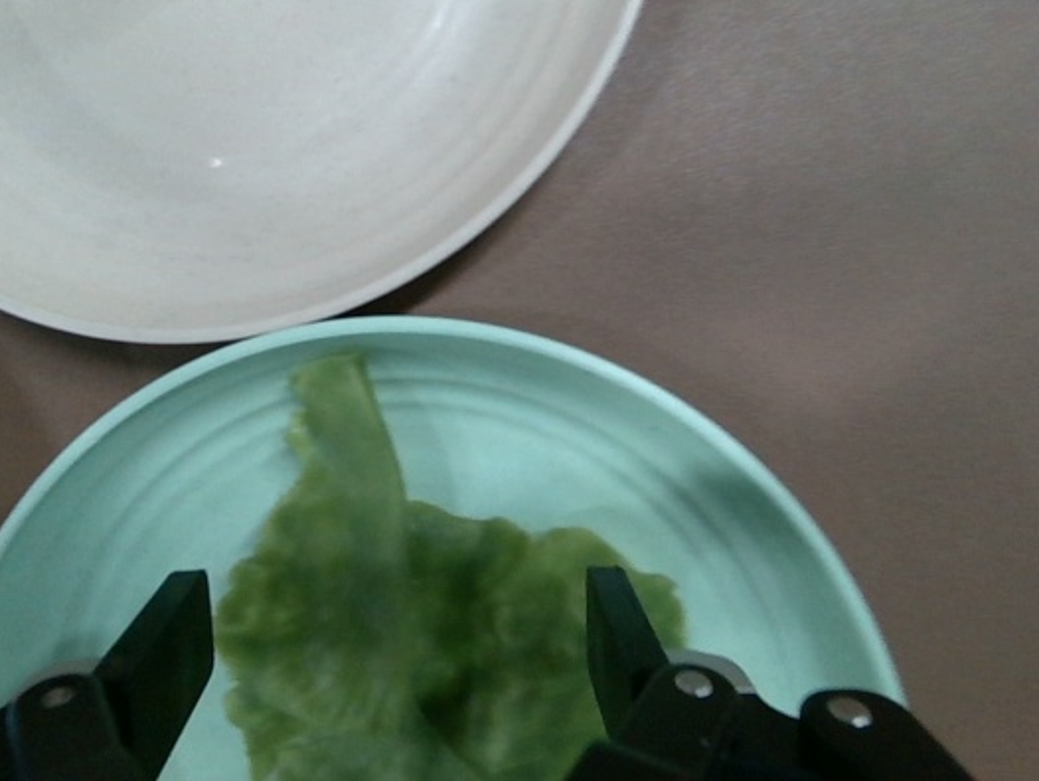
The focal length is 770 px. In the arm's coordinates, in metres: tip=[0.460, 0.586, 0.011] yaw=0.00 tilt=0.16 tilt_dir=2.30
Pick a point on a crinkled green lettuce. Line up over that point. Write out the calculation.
Crinkled green lettuce: pixel (401, 637)
Spot straight below the gripper: (399, 588)
Gap right in the image ≈ 0.002 m
Gap up in the image ≈ -0.008 m
Image right, in the arm's axes = (cos(yaw), sin(yaw)) = (cos(0.00), sin(0.00)) = (1.000, 0.000)
Image up, in the arm's axes = (-sin(yaw), cos(yaw)) = (0.000, 1.000)
Move = gap right · image right + gap up · image up = 0.002 · (1.000, 0.000) + (-0.008) · (0.000, 1.000) = (0.002, -0.008) m
New position = tip + move = (0.460, 0.586) + (0.002, -0.008) = (0.462, 0.578) m
Length of the move = √(0.002² + (-0.008)²) = 0.008 m
Lined up before the move (within 0.02 m)? 0.008 < 0.02, so yes
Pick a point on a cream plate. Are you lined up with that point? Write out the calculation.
Cream plate: pixel (160, 87)
Spot straight below the gripper: (399, 588)
Gap right in the image ≈ -0.052 m
Gap up in the image ≈ 0.110 m
Image right, in the arm's axes = (cos(yaw), sin(yaw)) = (cos(0.00), sin(0.00)) = (1.000, 0.000)
Image up, in the arm's axes = (-sin(yaw), cos(yaw)) = (0.000, 1.000)
Move = gap right · image right + gap up · image up = -0.052 · (1.000, 0.000) + 0.110 · (0.000, 1.000) = (-0.052, 0.110) m
New position = tip + move = (0.460, 0.586) + (-0.052, 0.110) = (0.408, 0.696) m
Length of the move = √((-0.052)² + 0.110²) = 0.122 m
Lined up (within 0.02 m)? 0.122 ≥ 0.02, so no
